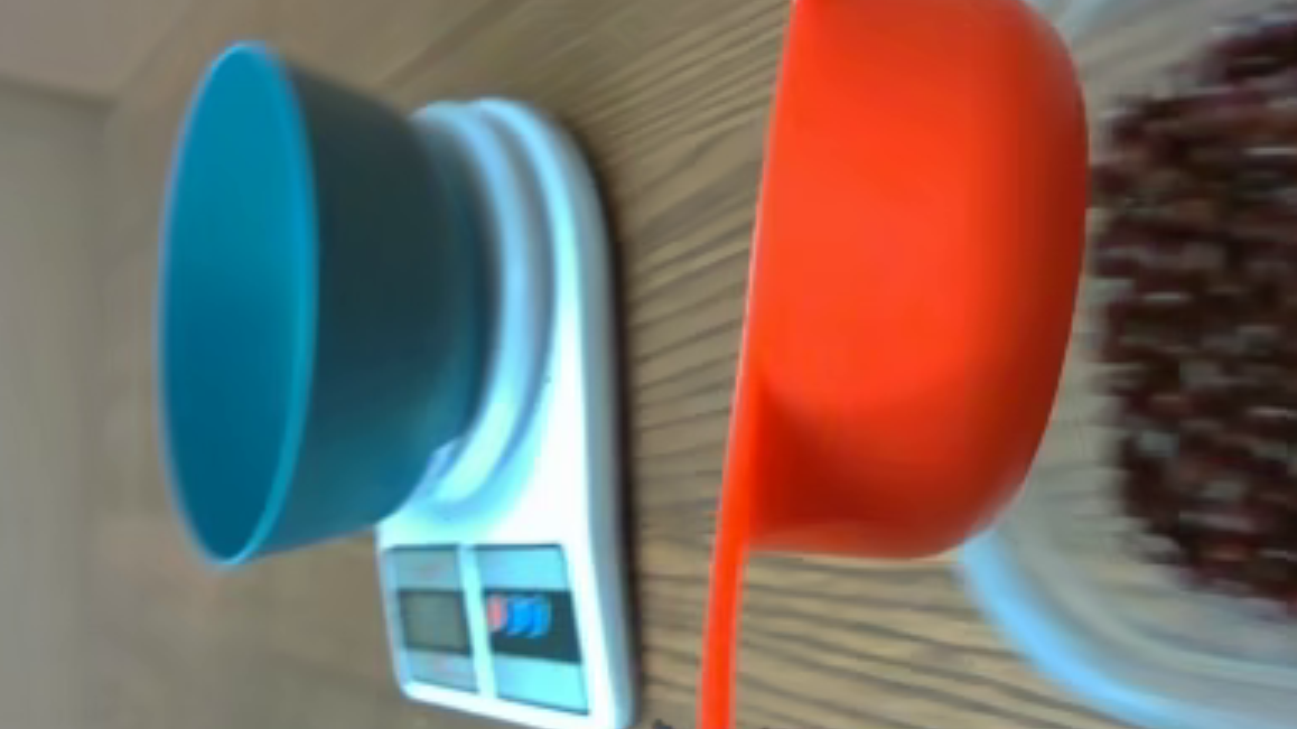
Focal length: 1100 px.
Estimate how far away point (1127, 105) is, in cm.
17.6
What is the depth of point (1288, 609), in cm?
16.0
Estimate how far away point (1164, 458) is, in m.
0.172
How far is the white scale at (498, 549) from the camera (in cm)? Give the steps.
Physical size ≈ 21.1 cm
Edges: (478, 103), (511, 720)
Size in pixels = √((511 − 478)² + (720 − 103)²) = 618 px
Distance from the camera = focal length × physical size / size in pixels = 1100 × 21.1 / 618 = 37.6 cm
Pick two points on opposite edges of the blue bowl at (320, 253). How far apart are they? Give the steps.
Physical size ≈ 13.5 cm
Edges: (324, 82), (324, 539)
Size in pixels = 539 − 82 = 457 px
